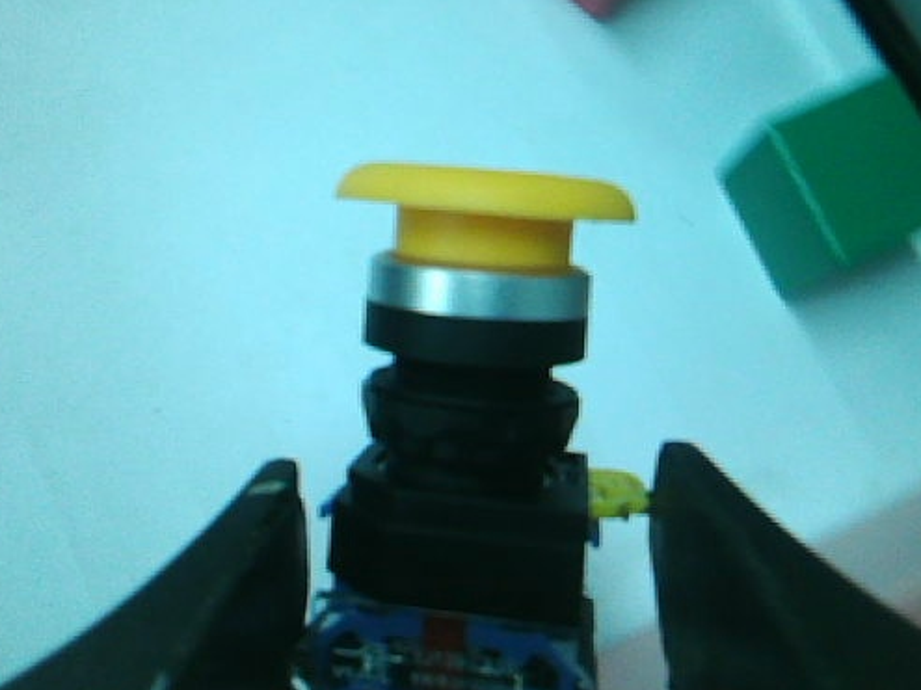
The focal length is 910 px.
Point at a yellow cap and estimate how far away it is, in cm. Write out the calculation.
Pixel: (501, 220)
Edge pixels: (480, 267), (488, 171)
Size in the image = sqrt((488 - 480)^2 + (267 - 171)^2) = 96 px
Actual size ≈ 1.1 cm
Distance from the camera = focal length * actual size / size in the image = 910 * 1.1 / 96 = 10.4 cm
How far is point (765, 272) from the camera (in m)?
0.327
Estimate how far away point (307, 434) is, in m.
0.305
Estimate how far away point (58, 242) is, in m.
0.312
